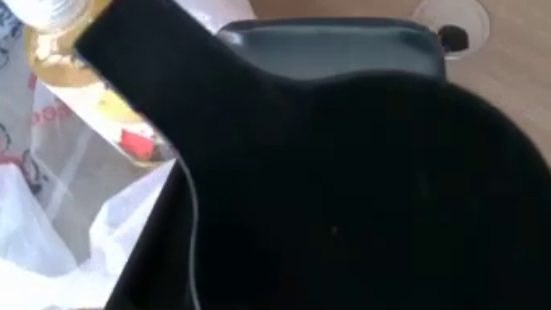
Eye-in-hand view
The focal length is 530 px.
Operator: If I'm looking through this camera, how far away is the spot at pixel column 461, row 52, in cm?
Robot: About 41.4 centimetres.
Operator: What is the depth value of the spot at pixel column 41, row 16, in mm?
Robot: About 245 millimetres.
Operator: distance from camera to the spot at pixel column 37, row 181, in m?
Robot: The spot at pixel column 37, row 181 sits about 0.383 metres away.
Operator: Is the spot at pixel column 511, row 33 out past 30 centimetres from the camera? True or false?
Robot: true
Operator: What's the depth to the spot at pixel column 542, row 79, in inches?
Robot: Maybe 15.7 inches.
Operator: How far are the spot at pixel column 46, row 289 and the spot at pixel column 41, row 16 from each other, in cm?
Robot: Somewhere around 14.6 centimetres.
